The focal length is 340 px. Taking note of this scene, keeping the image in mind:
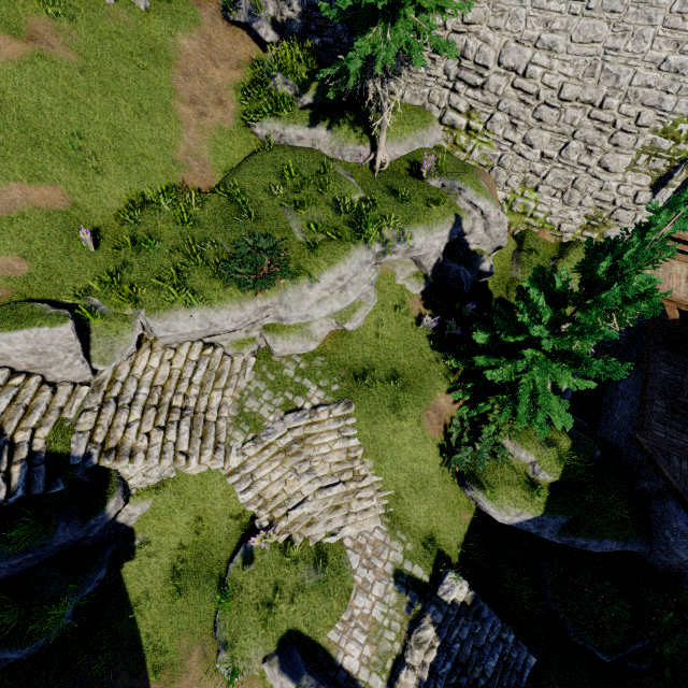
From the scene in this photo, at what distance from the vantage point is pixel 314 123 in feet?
41.5

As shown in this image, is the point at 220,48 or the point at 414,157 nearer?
the point at 414,157

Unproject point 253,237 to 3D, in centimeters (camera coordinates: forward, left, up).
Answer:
(1033, 273, 321)

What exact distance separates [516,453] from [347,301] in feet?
24.2

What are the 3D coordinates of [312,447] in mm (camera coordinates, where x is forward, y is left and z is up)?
(10656, 982, -3214)

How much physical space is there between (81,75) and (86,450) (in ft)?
37.8

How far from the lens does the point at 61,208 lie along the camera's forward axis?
33.1ft

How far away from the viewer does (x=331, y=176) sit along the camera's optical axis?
11.8 meters

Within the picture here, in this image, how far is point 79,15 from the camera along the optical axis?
36.5 feet

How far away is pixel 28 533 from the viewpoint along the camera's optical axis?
25.3 ft

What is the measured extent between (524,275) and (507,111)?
5797mm

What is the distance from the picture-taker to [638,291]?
6.82 meters

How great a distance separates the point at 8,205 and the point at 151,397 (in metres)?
6.36

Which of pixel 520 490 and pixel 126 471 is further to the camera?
pixel 520 490

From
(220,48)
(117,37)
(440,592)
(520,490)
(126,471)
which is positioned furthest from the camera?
(220,48)

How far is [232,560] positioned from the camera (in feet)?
32.3

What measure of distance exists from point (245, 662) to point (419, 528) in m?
5.85

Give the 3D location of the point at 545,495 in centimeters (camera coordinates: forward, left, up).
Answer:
(1085, -636, -476)

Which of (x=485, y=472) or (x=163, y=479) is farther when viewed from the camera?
(x=485, y=472)

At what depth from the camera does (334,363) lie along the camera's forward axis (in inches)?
459

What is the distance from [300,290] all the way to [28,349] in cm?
697

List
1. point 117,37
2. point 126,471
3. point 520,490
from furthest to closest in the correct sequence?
point 117,37
point 520,490
point 126,471

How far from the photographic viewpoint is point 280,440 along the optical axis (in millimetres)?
10430
